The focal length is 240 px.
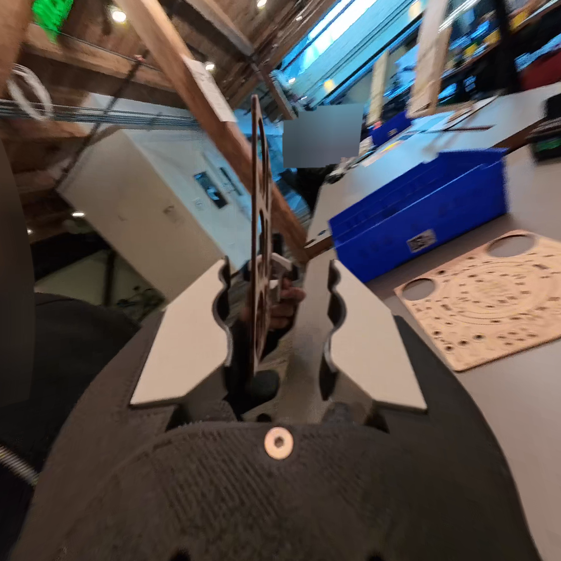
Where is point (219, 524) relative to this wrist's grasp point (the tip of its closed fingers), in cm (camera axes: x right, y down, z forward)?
(-1.0, 5.5, -11.3)

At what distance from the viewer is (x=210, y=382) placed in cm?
6.7

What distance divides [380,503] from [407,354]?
4.2cm

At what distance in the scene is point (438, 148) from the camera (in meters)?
0.801

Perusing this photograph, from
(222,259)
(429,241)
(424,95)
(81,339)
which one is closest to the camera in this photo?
(222,259)

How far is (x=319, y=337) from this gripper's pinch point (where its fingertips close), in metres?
0.308

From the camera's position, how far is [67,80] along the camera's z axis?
9.704 feet

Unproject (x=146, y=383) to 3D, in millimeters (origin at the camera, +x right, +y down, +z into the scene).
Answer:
(-37, 29, 65)

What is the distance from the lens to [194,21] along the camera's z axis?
350.0 centimetres

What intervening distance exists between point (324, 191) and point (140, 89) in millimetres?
4370

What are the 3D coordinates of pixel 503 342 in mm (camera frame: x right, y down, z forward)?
(230, 64, 242)

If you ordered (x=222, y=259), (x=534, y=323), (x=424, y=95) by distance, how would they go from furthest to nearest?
(x=424, y=95), (x=534, y=323), (x=222, y=259)

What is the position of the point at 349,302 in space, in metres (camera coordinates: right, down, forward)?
(0.028, 0.009, 0.096)

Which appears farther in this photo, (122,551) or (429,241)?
(429,241)

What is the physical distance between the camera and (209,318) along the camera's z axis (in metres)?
0.088

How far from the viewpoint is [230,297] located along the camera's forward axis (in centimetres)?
359.0

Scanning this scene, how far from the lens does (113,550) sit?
3.7cm

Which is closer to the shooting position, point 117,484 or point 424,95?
point 117,484

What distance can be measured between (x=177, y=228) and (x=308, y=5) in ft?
16.085

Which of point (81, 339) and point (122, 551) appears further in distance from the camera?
point (81, 339)

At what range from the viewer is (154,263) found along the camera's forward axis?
460.2cm

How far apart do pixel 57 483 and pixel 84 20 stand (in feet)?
14.176

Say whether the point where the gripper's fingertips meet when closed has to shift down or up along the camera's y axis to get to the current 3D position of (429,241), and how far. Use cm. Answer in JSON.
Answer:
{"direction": "up", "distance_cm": 5.5}

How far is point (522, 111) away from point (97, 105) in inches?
189.33

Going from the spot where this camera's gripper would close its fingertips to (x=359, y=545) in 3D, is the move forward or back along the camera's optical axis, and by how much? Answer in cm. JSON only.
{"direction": "back", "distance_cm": 11.5}

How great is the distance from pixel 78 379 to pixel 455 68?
487.1cm

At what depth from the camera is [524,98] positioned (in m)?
0.683
